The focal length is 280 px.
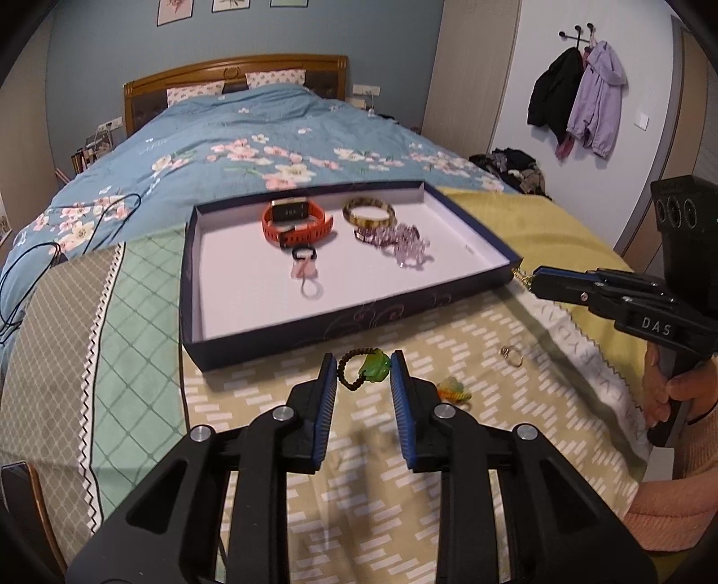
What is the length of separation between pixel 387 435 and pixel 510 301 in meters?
0.181

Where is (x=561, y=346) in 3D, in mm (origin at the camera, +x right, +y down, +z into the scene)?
(189, 54, 208)

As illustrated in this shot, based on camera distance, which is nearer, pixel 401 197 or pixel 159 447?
pixel 159 447

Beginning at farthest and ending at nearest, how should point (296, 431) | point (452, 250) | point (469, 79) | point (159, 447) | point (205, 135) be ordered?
point (469, 79) > point (205, 135) > point (452, 250) > point (159, 447) > point (296, 431)

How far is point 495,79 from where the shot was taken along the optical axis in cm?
144.0

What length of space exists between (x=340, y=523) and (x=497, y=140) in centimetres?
223.4

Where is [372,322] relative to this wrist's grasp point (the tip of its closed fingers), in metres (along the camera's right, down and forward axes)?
(0.007, -0.011, 0.066)

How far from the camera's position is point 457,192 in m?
0.400

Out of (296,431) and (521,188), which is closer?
(296,431)

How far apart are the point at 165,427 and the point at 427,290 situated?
0.204 m

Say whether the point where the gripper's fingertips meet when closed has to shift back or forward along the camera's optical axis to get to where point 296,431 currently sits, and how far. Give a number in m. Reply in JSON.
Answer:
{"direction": "back", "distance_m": 0.057}

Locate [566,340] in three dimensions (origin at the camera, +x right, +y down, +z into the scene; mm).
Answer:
(201, 50, 214)

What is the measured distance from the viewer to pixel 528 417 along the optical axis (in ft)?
0.515

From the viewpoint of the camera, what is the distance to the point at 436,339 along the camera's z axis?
0.203 meters

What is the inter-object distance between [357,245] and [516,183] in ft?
5.134

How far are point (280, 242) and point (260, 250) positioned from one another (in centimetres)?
2.2

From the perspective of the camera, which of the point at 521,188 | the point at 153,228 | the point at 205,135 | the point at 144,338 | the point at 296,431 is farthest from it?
the point at 521,188

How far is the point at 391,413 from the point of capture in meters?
0.157

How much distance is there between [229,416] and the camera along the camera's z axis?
13.9 cm

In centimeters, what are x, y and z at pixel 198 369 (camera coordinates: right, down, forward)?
(-11.0, 5.4, 15.7)

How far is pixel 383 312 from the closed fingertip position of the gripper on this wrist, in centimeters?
6.7

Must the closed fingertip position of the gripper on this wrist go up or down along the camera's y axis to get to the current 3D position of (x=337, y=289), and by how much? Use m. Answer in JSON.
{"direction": "up", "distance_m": 0.034}

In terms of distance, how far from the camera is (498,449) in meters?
0.063

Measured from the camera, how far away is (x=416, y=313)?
0.217 m

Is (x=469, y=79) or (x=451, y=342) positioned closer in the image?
(x=451, y=342)

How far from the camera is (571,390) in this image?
174 mm

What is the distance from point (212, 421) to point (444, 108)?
106.05 inches
